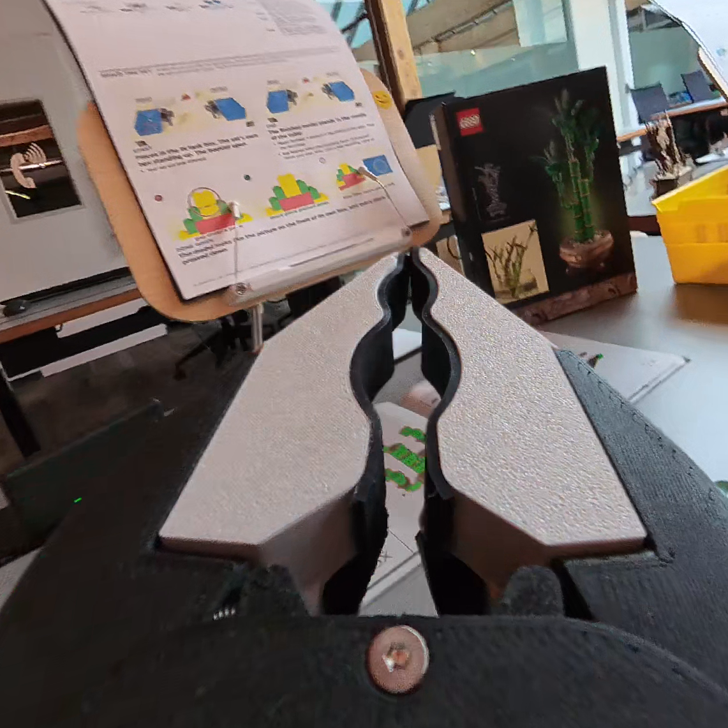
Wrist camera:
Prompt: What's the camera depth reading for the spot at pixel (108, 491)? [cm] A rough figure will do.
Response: The spot at pixel (108, 491) sits about 8 cm away.

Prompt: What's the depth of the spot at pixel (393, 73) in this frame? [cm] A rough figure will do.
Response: The spot at pixel (393, 73) sits about 309 cm away.

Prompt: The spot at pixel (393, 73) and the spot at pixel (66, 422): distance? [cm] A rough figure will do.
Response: About 282 cm, straight-line.

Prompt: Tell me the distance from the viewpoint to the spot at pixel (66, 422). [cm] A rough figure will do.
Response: 306 cm from the camera.

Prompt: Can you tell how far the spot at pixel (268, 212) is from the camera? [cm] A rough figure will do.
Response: 52 cm from the camera.

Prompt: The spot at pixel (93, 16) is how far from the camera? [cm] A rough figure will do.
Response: That's 49 cm.

